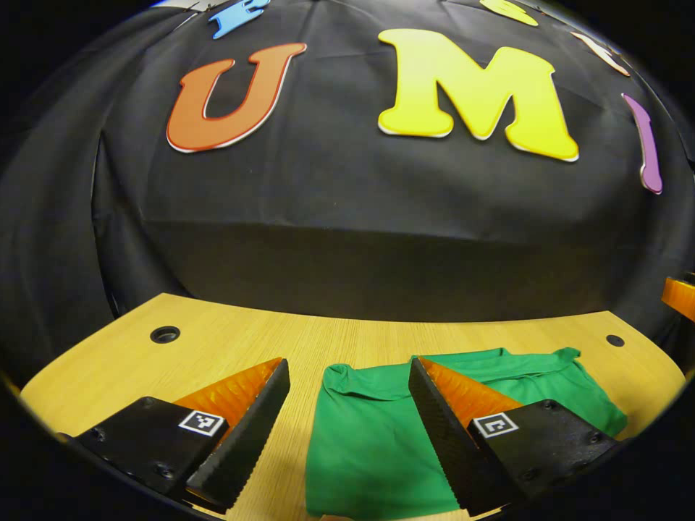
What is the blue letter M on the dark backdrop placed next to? The large letter M is actually yellow, not blue, and it is next to an orange letter U.
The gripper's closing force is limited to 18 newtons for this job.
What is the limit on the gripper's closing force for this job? The closing force is limited to 18 newtons.
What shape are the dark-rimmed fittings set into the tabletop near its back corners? Round
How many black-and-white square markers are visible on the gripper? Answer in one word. Two
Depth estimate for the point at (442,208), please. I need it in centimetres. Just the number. 29.0
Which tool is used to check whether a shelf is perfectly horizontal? A spirit level
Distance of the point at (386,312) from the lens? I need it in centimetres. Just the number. 34.4
